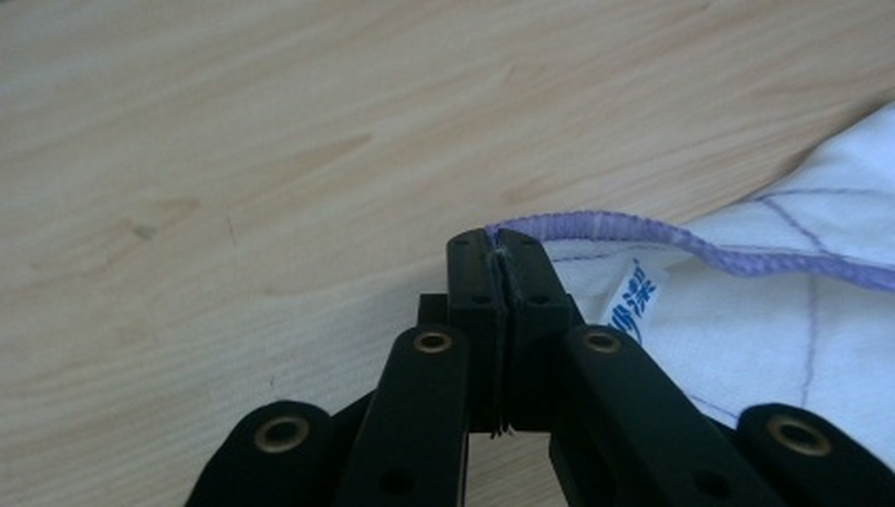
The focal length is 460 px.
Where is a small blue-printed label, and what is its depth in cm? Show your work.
Location: (630, 309)
Opposite edges: (620, 290), (654, 307)
Span in pixels = √((654 - 620)² + (307 - 290)²) = 38 px
Actual span ≈ 1.1 cm
Distance from the camera = focal length × actual span / span in pixels = 460 × 1.1 / 38 = 13.3 cm
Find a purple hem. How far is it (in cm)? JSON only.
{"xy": [598, 227], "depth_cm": 15.7}
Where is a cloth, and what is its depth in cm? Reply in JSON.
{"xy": [765, 330], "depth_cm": 14.0}
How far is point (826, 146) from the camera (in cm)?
16.8
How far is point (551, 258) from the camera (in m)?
0.157
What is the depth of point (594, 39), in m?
0.210
